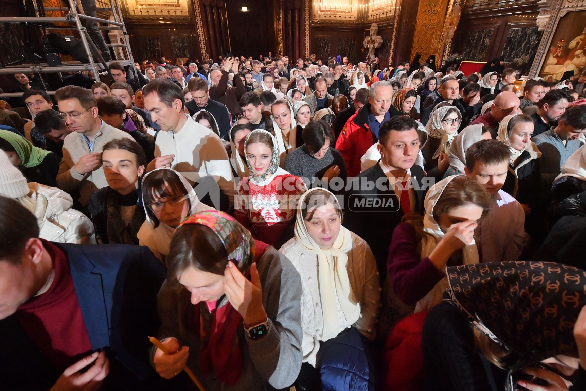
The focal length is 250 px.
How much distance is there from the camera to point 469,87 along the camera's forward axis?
4589 mm

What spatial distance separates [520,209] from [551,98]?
8.23 feet

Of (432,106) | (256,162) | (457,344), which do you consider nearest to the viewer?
(457,344)

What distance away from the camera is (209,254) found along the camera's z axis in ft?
3.43

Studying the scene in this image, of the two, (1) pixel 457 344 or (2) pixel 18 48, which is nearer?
(1) pixel 457 344

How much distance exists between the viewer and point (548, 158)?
2731 millimetres

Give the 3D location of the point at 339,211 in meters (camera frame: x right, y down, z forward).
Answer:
(0.33, 0.11, 1.73)

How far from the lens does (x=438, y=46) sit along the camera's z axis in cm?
1227

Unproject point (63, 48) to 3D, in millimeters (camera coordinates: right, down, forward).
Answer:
(-3583, -2302, 4086)

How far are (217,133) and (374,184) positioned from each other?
2715 millimetres

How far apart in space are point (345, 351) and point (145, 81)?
7.96 meters

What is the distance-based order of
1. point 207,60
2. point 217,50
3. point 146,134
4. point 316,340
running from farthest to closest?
point 217,50 → point 207,60 → point 146,134 → point 316,340

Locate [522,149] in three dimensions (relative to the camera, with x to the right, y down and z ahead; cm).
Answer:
(245, -50, 255)

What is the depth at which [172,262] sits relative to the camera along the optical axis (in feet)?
3.43

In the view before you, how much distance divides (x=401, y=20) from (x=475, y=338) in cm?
1767

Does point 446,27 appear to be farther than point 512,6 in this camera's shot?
Yes

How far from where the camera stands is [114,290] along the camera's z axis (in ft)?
4.21

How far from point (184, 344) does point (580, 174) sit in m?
3.59

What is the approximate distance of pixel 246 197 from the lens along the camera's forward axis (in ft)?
8.40

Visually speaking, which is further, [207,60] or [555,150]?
[207,60]

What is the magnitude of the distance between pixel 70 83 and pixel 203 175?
448 cm

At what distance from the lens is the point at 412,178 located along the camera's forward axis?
7.45 feet

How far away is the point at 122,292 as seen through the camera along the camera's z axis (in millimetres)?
1311
